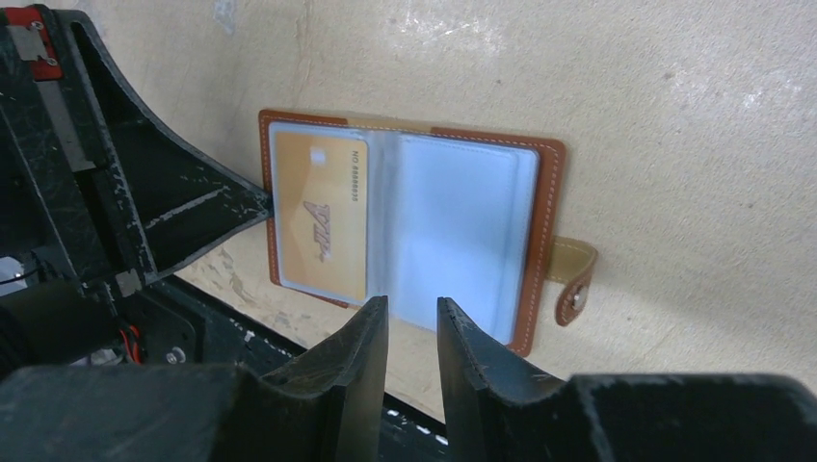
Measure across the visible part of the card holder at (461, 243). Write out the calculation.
Actual size: about 16.5 cm
Edges: (275, 215), (596, 254)
Size in the image = sqrt((596 - 275)^2 + (254 - 215)^2) = 323 px
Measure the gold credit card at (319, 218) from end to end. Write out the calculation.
Actual size: about 8.5 cm
Edges: (319, 289), (321, 135)
Size in the image = sqrt((321 - 319)^2 + (289 - 135)^2) = 154 px
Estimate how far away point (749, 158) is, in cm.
14.7
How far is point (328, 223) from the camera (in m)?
0.220
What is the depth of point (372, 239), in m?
0.211
